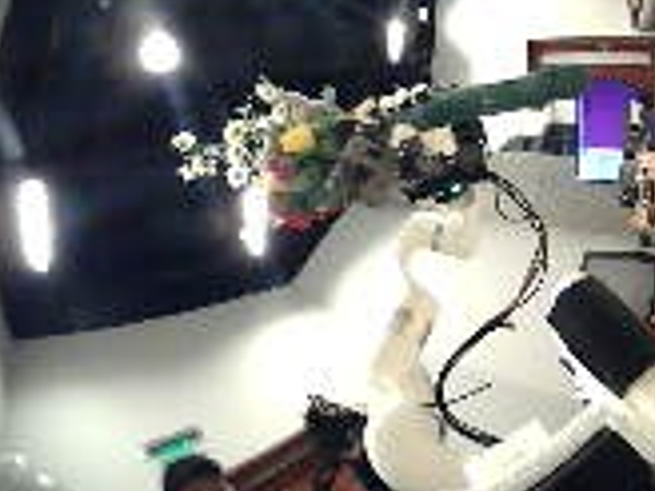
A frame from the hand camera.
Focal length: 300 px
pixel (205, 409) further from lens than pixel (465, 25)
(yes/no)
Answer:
no
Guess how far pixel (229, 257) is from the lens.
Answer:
about 10.8 ft
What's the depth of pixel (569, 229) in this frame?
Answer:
about 6.3 ft
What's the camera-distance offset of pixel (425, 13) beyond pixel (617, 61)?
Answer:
about 4.6 ft
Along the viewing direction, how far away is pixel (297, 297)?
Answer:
about 11.0 ft
